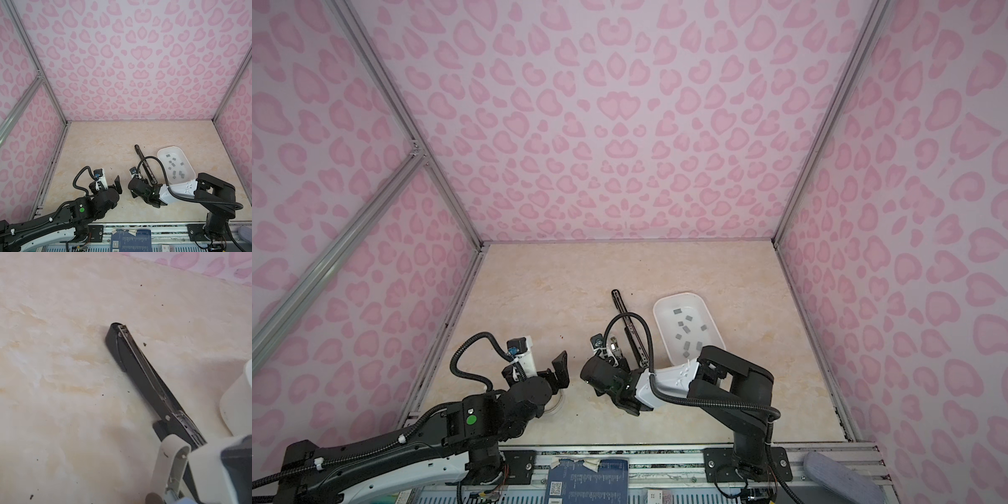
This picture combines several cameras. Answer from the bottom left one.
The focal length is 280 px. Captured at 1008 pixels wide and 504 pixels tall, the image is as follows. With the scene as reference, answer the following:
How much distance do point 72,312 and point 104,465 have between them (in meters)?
0.226

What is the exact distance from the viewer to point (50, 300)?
1.386 feet

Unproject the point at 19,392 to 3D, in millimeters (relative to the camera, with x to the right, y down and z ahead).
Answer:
(-119, 16, 300)

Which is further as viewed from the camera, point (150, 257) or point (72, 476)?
point (150, 257)

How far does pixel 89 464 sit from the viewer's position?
0.958ft

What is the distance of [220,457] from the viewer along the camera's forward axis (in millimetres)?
167

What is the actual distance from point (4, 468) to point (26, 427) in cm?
4.9

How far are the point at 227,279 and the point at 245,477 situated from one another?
2.229ft

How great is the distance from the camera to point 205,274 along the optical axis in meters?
0.742

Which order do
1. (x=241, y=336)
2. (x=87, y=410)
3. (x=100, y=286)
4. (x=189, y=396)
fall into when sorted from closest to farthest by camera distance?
(x=87, y=410), (x=189, y=396), (x=100, y=286), (x=241, y=336)

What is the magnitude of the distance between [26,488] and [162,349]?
0.973 feet

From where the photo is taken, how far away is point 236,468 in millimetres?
164

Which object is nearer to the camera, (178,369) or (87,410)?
(87,410)

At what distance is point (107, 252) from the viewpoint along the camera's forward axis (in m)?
0.588

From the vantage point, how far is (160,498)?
282 mm

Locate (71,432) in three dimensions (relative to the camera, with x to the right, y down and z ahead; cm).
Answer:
(-6.0, 5.6, 30.3)

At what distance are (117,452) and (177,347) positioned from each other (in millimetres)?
223

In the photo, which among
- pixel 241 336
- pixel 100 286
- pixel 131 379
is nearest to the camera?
pixel 131 379

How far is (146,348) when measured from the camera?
45.1 centimetres

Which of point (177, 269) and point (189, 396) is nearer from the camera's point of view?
point (189, 396)

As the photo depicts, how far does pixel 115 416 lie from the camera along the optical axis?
346mm

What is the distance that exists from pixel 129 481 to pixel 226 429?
16.9cm

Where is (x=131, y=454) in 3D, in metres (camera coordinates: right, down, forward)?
(0.003, 0.079, 0.325)
